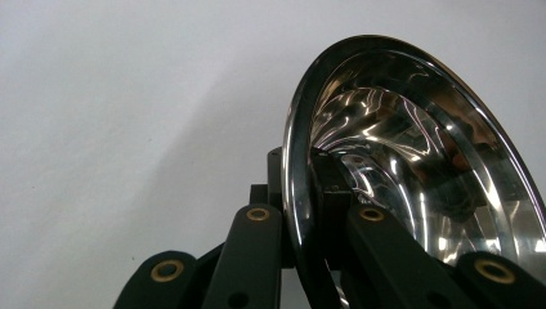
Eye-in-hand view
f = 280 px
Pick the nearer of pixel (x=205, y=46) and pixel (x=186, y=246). pixel (x=186, y=246)
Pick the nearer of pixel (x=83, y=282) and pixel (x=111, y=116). pixel (x=83, y=282)
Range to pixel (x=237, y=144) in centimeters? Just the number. 14.6
